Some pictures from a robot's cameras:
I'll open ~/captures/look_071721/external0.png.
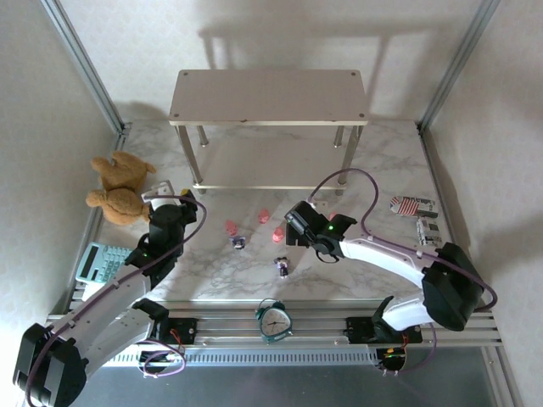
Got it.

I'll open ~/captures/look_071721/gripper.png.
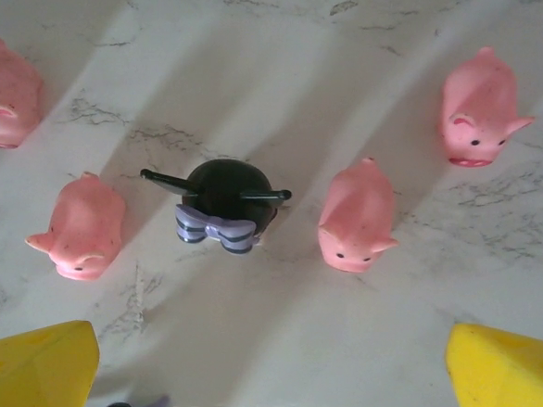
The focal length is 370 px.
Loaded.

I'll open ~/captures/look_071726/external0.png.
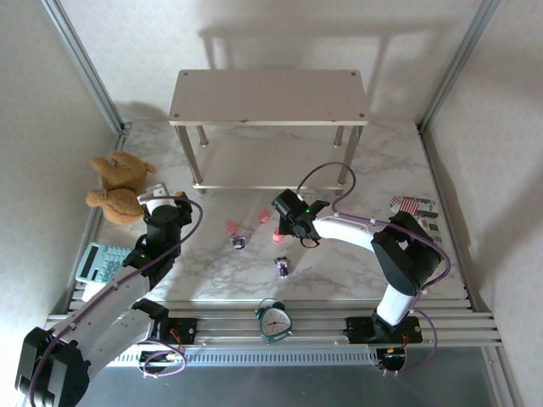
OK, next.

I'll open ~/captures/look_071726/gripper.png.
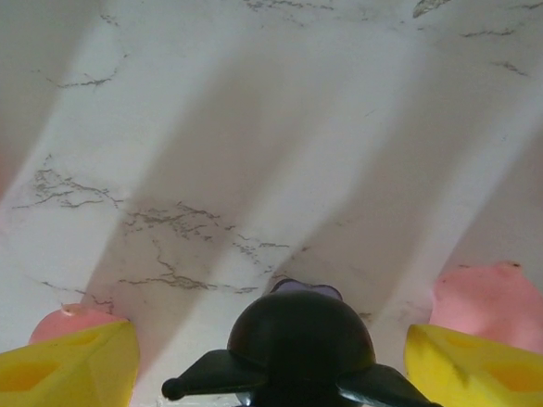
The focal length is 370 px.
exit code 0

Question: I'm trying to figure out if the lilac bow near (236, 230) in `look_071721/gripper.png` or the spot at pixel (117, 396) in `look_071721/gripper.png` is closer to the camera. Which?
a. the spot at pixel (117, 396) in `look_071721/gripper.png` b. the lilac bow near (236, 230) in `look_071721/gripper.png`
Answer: b

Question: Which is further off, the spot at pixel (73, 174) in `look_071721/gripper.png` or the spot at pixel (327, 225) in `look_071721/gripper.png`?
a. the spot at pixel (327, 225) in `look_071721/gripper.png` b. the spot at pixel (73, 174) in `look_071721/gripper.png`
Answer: b

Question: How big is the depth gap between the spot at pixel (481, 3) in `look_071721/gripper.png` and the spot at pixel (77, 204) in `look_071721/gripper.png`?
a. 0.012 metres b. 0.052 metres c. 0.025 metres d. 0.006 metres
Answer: c

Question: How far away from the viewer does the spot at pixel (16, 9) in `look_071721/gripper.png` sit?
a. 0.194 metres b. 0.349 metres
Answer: a

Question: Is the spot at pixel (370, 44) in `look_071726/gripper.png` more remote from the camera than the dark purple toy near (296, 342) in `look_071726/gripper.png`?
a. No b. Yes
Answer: b

